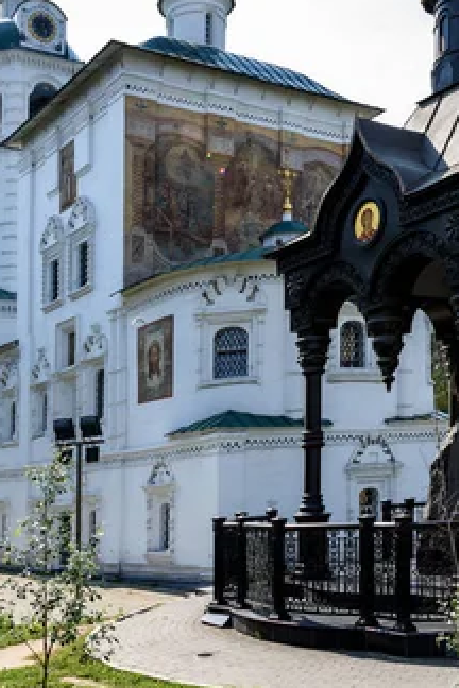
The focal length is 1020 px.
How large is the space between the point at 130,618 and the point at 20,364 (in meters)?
19.7

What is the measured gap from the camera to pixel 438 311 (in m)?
12.0

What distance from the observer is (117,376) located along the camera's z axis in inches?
992

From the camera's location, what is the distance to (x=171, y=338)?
75.5ft

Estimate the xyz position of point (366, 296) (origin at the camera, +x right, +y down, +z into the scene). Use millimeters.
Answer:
(1415, -494, 10508)

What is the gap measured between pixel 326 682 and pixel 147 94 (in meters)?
19.6

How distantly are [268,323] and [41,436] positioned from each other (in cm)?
1084

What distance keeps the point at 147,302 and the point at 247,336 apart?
2992 millimetres

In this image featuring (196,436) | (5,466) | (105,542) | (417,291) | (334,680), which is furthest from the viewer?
(5,466)

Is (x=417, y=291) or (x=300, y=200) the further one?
(x=300, y=200)

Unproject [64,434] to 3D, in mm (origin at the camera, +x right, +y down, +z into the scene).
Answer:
(-4038, 2185, 25757)

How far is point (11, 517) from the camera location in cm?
3210

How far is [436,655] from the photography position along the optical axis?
334 inches

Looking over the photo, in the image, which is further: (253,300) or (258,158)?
(258,158)

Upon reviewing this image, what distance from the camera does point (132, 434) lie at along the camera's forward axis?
963 inches

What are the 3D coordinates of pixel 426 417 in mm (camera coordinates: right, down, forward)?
(4234, 1568, 22085)

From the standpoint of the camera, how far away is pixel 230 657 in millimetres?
9258

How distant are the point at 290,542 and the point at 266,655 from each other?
176cm

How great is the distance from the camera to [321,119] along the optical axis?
28222 millimetres

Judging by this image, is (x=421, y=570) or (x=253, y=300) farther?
(x=253, y=300)

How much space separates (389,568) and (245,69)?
67.3 feet

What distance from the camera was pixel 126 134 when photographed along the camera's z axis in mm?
24788

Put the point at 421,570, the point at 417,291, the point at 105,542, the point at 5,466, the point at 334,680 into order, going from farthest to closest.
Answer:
1. the point at 5,466
2. the point at 105,542
3. the point at 417,291
4. the point at 421,570
5. the point at 334,680
